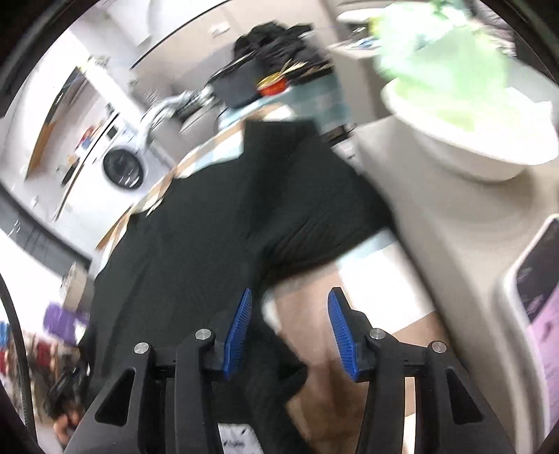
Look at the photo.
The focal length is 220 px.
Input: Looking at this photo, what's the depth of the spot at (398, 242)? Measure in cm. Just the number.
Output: 16.9
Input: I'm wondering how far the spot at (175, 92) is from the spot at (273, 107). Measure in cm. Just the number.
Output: 191.2
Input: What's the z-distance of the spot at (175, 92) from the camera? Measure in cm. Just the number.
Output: 152.7
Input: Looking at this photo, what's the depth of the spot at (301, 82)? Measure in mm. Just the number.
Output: 710
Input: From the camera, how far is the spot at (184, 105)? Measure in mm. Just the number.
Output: 1292
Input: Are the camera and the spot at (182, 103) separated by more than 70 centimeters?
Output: yes
